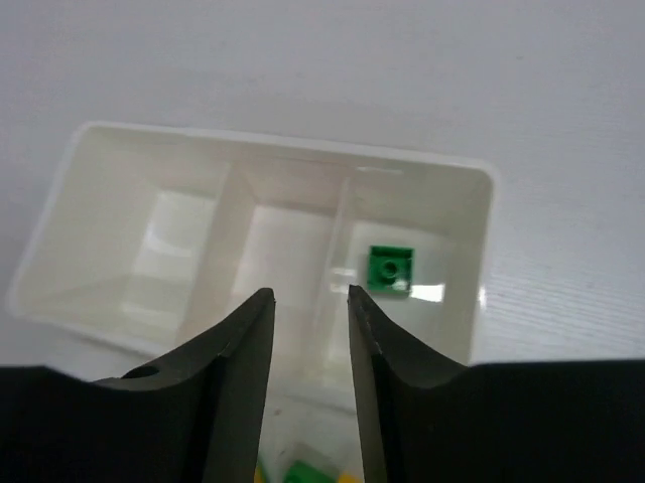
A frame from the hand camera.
### how wide the small green square at x=390, y=262 is?
(1) 0.017 m (2) 0.032 m (3) 0.010 m (4) 0.005 m
(2) 0.032 m

### How far does the small green square at x=390, y=262 lie from the point of view of this shot?
(1) 0.296 m (2) 0.156 m (3) 0.563 m
(1) 0.296 m

